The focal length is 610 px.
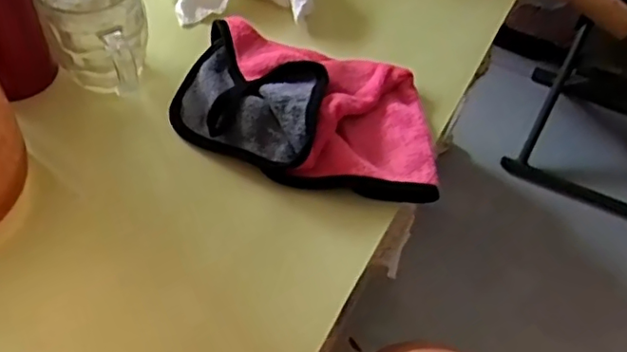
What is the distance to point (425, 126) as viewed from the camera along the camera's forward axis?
478 mm

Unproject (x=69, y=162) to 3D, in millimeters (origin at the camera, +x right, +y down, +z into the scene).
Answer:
(-182, -10, 445)

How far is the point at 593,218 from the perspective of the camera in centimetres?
111.2

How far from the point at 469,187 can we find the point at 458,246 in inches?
5.79

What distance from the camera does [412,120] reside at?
0.478 metres

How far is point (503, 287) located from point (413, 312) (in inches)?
9.73

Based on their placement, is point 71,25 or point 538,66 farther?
point 538,66

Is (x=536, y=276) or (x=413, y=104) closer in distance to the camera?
(x=413, y=104)

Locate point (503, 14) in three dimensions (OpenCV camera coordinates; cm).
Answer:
(17.1, -14.6, 57.0)

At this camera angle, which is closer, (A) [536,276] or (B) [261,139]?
(B) [261,139]

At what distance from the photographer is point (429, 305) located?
1406 mm

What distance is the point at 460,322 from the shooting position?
1.377 metres

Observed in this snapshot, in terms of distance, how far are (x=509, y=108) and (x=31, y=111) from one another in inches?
34.49

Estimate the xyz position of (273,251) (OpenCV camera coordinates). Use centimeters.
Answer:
(-2.8, 5.3, 42.6)

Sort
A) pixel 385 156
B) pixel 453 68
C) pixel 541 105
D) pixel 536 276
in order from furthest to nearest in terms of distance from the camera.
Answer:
1. pixel 536 276
2. pixel 541 105
3. pixel 453 68
4. pixel 385 156

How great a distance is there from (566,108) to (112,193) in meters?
1.061

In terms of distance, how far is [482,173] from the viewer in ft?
3.862

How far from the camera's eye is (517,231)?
3.890 ft

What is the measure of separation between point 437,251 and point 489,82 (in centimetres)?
38.7

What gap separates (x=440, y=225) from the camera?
130.9 cm

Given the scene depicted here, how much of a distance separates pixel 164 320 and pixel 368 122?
0.213m

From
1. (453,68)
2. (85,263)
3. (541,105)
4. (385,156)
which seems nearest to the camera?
(85,263)

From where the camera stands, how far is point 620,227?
1.155 meters
